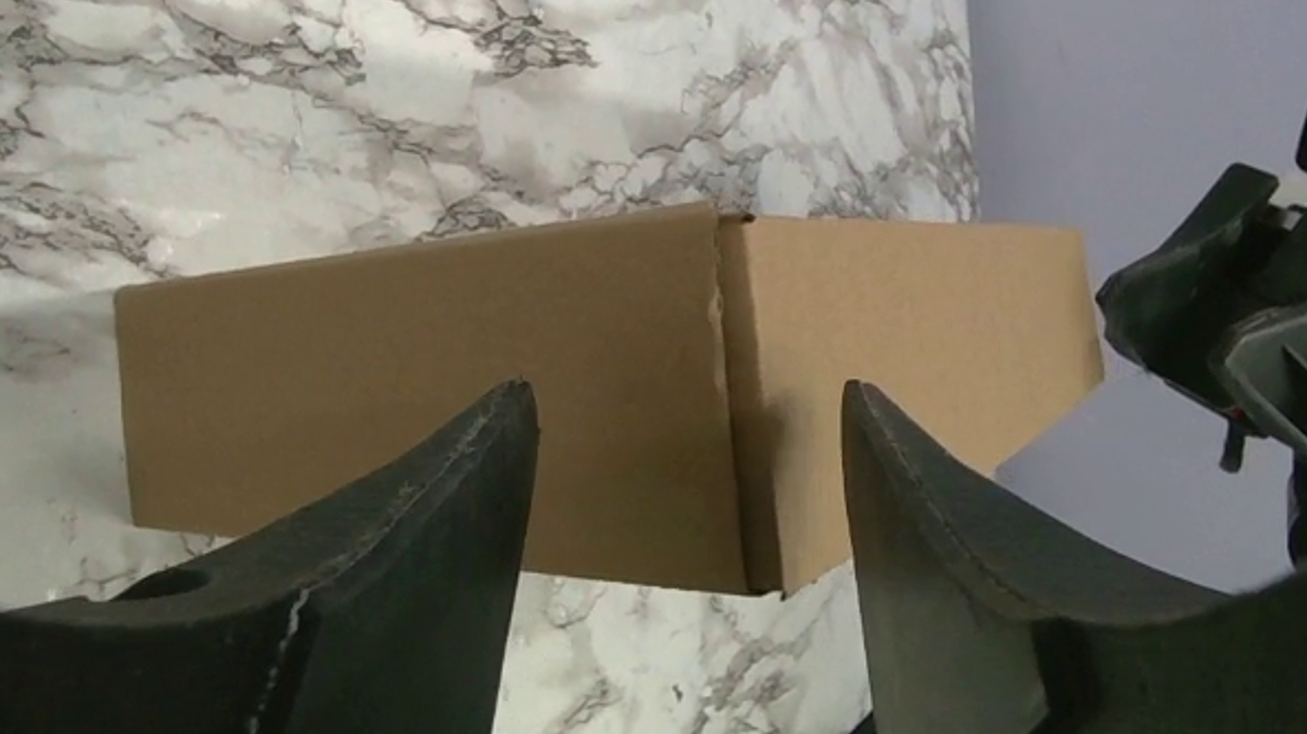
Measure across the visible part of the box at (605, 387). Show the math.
True span ≈ 6.0 cm
Edges: (594, 575), (616, 216)
Span in pixels = √((616 − 594)² + (575 − 216)²) = 360 px
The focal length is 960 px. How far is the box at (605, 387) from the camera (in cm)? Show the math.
Distance = focal length × true span ÷ span in pixels = 960 × 6.0 ÷ 360 = 16.0 cm
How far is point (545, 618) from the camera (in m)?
0.366
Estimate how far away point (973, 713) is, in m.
0.070
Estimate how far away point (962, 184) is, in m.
0.843
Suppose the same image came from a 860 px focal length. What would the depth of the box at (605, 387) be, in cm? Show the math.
Distance = focal length × true span ÷ span in pixels = 860 × 6.0 ÷ 360 = 14.3 cm
